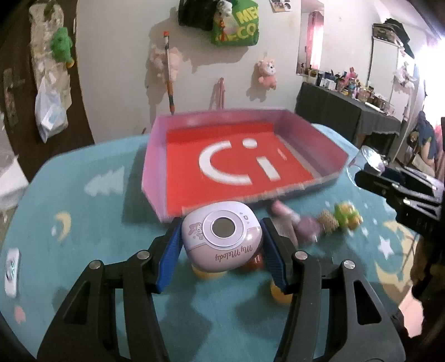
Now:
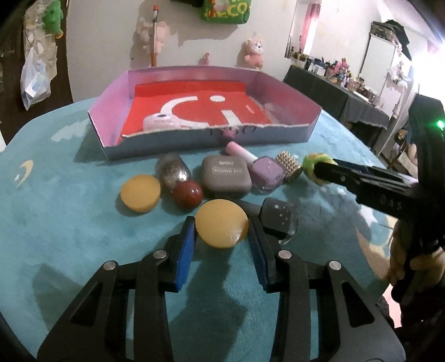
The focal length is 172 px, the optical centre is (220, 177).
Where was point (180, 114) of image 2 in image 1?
[219, 167]
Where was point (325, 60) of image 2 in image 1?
[335, 73]
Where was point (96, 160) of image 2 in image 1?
[148, 224]
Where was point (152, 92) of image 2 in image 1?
[185, 139]
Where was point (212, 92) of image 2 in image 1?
[243, 135]
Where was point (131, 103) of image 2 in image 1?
[166, 152]
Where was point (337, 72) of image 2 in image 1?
[347, 83]
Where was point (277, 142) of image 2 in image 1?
[311, 192]
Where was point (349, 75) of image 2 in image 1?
[358, 84]
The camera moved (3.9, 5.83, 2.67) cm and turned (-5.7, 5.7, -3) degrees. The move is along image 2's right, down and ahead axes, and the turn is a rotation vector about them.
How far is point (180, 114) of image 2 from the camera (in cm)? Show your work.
Same point in image 1: (219, 167)
Lens distortion: too large to triangulate
Depth by eye ≈ 27.5 cm
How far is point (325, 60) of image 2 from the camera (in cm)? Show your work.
Same point in image 1: (335, 73)
Lens distortion: too large to triangulate
Depth by eye ≈ 122.1 cm
